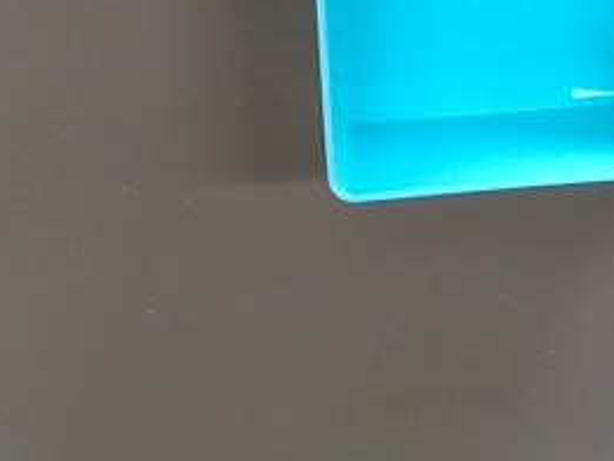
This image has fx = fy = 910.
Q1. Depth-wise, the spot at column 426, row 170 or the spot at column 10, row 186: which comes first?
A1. The spot at column 426, row 170.

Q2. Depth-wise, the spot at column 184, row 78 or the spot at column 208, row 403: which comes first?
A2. The spot at column 184, row 78.

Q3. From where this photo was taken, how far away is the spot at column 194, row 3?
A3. 55.2 cm.

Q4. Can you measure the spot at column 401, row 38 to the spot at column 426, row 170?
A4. 9.9 cm.

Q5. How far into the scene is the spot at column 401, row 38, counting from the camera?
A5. 56.4 cm.

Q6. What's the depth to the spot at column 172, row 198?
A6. 60.6 cm.

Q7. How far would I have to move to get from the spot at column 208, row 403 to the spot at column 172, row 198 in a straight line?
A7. 16.4 cm.

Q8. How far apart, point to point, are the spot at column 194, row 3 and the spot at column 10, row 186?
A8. 17.6 cm.

